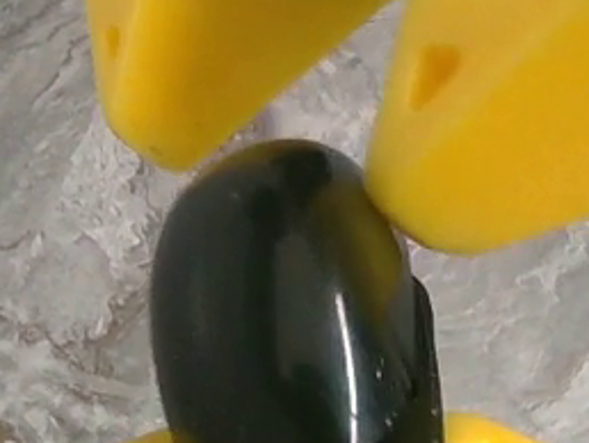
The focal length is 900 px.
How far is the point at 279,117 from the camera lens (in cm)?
50.8

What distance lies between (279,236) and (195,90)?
0.208 ft

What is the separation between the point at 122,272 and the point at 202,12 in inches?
11.87

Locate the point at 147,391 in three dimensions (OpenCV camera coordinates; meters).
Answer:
(-0.060, 0.069, 0.374)

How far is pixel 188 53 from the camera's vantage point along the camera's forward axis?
0.128 m

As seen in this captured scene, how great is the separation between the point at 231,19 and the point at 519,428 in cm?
28.8

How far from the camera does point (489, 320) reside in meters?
0.414

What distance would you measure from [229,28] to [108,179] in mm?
341

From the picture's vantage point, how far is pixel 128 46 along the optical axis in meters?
0.123

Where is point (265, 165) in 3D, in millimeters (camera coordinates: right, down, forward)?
(-2, -5, 76)

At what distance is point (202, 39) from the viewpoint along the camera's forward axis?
0.422ft

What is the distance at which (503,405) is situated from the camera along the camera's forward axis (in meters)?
0.383

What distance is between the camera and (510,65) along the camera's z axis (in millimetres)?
73

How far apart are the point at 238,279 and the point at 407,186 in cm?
2.0

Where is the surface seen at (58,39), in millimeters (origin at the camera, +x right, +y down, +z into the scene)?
(-146, -112, 546)

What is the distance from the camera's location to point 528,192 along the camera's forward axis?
0.083m

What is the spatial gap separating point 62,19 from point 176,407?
53.1 cm

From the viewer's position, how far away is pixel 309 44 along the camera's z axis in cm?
14.1
